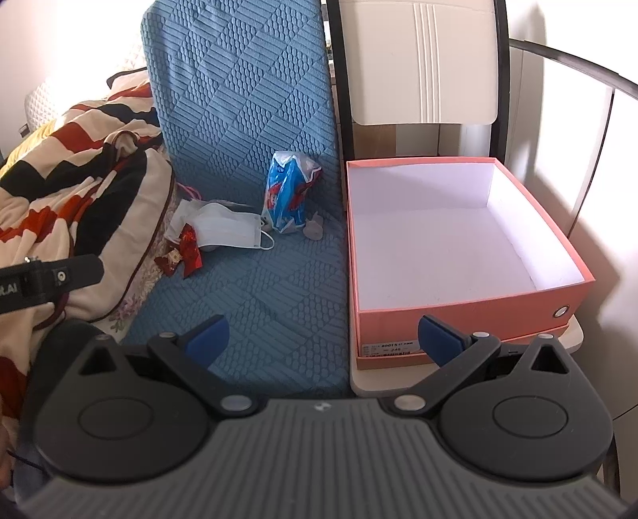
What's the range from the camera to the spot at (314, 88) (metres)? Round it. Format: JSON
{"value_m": 0.46}
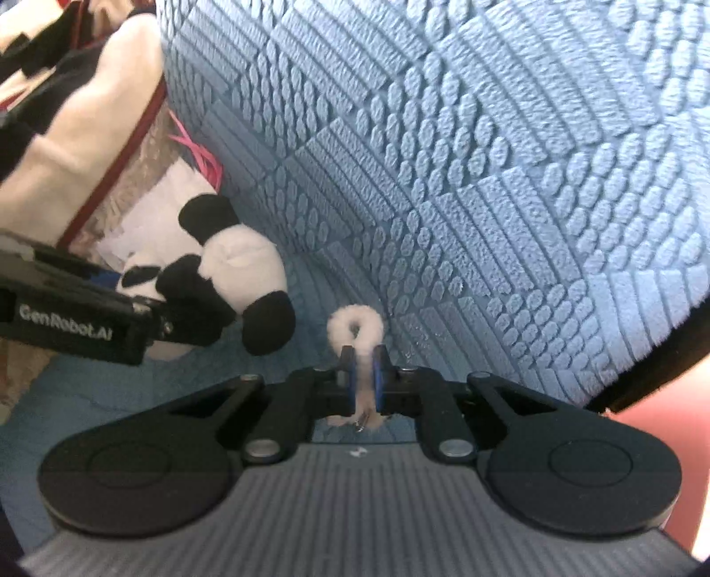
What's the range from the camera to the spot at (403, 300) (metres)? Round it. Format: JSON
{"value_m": 0.21}
